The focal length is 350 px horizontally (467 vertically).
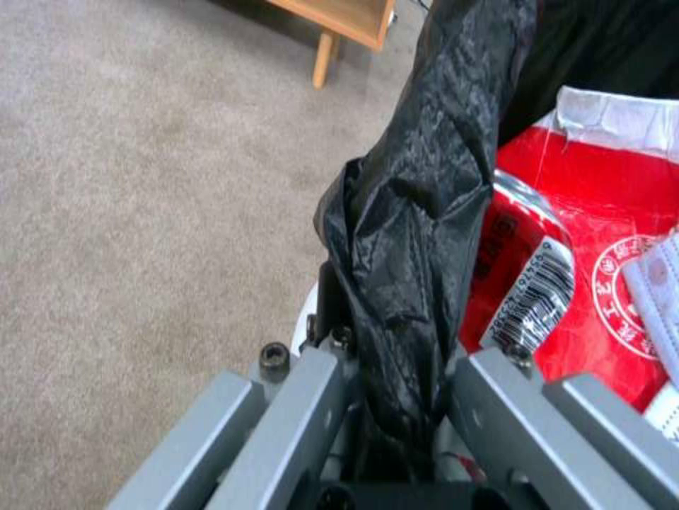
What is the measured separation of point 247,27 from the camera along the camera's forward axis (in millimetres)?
1091

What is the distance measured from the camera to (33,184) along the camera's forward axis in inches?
23.76

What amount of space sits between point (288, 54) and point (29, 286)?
81.5 centimetres

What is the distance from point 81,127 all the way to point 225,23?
53.3cm

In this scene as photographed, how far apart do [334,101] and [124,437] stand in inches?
31.94

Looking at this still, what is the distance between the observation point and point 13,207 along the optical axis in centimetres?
57.3

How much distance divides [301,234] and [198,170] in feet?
0.800

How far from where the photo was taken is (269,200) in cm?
74.3

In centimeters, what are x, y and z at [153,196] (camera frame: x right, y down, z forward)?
(-36.0, -8.3, 66.3)

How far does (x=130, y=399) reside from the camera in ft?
1.563

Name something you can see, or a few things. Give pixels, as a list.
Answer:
- folded black liner (411, 213)

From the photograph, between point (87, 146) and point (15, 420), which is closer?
point (15, 420)

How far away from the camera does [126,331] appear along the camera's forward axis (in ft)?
1.716

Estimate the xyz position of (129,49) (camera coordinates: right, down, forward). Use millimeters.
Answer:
(-534, -389, 868)

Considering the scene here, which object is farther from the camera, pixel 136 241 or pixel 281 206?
pixel 281 206

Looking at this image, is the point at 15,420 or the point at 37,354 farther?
the point at 37,354

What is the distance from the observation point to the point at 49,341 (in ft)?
1.599

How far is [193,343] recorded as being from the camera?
1.775 feet
